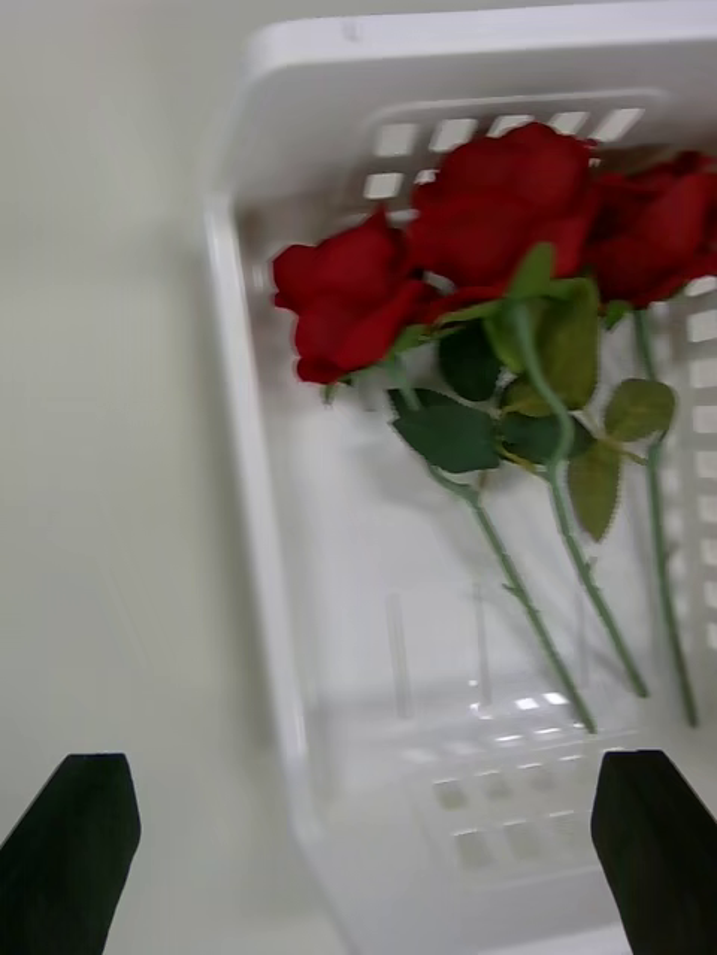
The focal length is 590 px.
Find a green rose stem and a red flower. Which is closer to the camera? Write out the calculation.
Green rose stem: at (643, 343), depth ≈ 32.9 cm
Red flower: at (350, 300), depth ≈ 25.4 cm
Comparison: 25.4 < 32.9
Answer: red flower
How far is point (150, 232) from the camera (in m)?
0.308
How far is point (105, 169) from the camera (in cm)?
30.3
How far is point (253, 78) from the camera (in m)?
0.203
